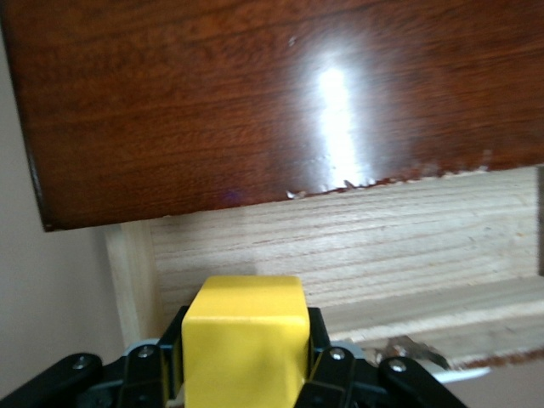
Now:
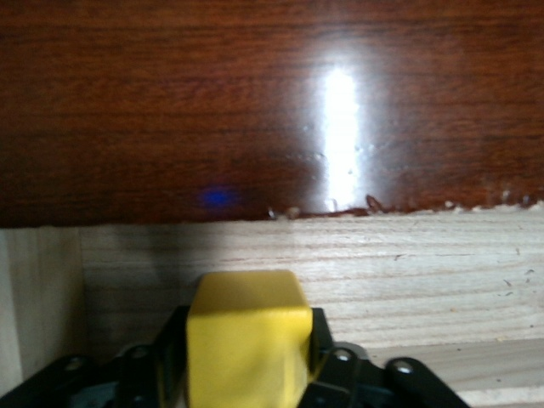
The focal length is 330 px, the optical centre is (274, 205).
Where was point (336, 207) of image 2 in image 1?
[326, 188]
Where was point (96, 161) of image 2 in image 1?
[190, 176]
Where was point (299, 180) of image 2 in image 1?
[304, 174]
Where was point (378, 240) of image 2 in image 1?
[367, 216]
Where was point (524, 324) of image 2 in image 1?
[488, 270]
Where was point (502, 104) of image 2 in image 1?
[418, 116]
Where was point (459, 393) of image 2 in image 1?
[436, 317]
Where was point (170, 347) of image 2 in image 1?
on the gripper
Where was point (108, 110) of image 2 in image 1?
[194, 147]
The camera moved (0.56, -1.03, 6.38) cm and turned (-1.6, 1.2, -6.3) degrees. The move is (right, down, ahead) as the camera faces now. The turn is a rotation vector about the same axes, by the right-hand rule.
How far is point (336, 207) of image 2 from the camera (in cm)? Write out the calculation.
In image 1: (326, 188)
Lens distortion: small
Corrected for the turn = (326, 188) rotated by (1.6, -1.2, 6.3) degrees = (321, 184)
Shift in y = 184 - 207 = -23 px
Pixels from centre = 184 - 205 = -21 px
Depth = (focal length · move down - pixels from centre · move ahead) / shift = (330 · (-1.03) - (-21) · 6.38) / (-23) = (-339.9 - (-133.98)) / (-23) = -205.92 / (-23) = 9.0 cm
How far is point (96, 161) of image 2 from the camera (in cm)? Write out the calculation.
In image 1: (190, 176)
Lens distortion: small
Corrected for the turn = (190, 176) rotated by (1.6, -1.2, 6.3) degrees = (187, 157)
Shift in x = 187 - 96 = 91 px
Pixels from centre = 187 - 274 = -87 px
Depth = (focal length · move right - pixels from centre · move ahead) / shift = (330 · 0.56 - (-87) · 6.38) / 91 = (184.8 - (-555.06)) / 91 = 739.86 / 91 = 8.1 cm
